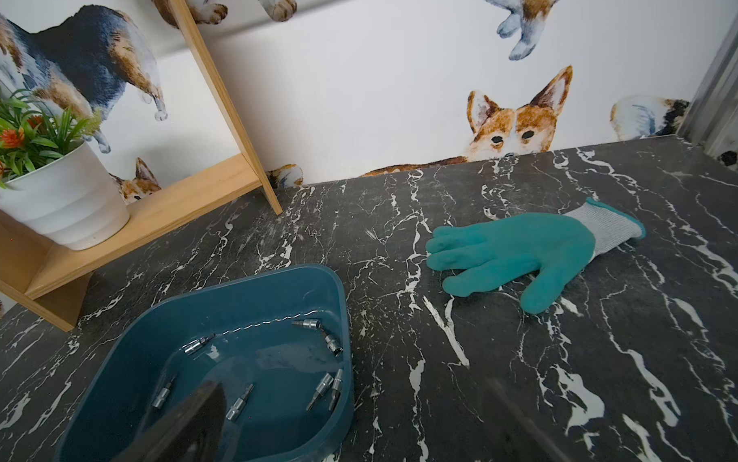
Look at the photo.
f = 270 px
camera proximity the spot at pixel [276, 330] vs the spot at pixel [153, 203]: the spot at pixel [276, 330]
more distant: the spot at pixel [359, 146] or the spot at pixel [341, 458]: the spot at pixel [359, 146]
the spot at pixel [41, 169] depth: 332 millimeters
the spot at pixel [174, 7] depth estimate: 333 millimeters
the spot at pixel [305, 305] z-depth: 317 millimeters
